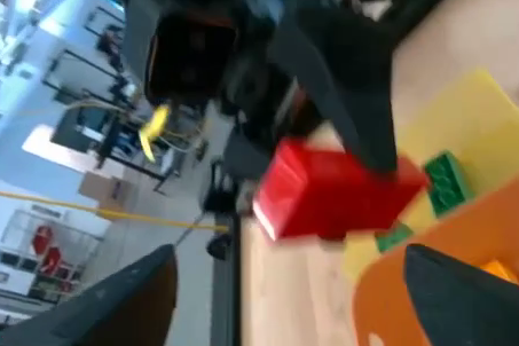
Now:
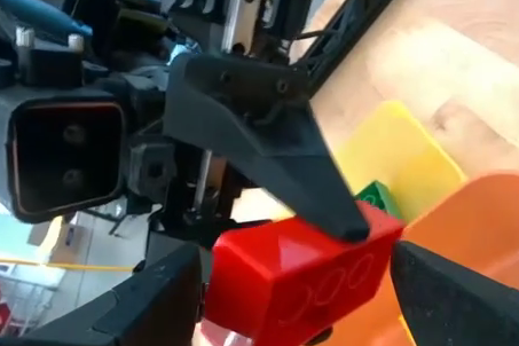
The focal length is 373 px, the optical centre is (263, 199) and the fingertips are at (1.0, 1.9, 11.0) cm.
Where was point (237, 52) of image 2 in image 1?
[345, 5]
